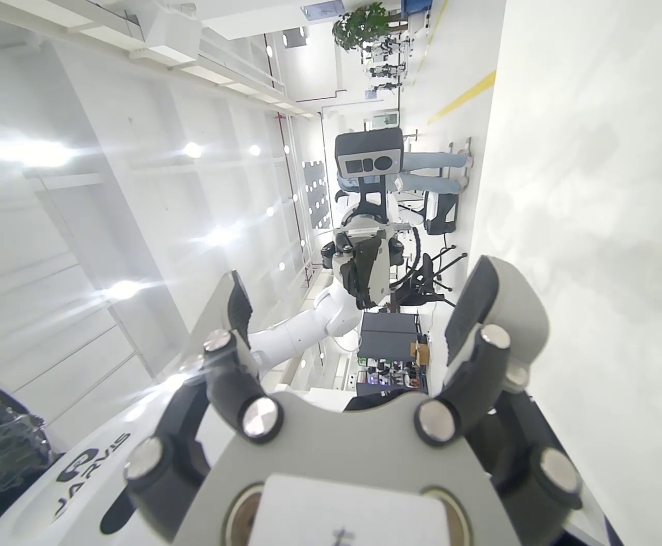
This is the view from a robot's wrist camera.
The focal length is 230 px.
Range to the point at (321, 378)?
Depth: 553.7 cm.

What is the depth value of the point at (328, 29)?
583.1 cm.

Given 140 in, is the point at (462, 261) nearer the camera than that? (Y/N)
Y

